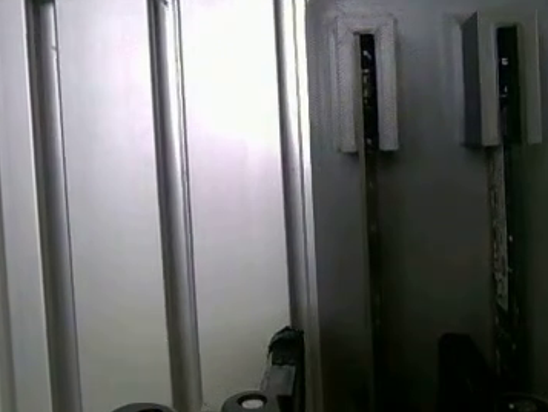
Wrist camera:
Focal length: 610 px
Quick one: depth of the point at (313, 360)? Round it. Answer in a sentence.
It's 19 centimetres away.

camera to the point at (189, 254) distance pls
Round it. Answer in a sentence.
It's 19 centimetres away.

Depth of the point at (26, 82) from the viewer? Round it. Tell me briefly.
Roughly 19 centimetres.

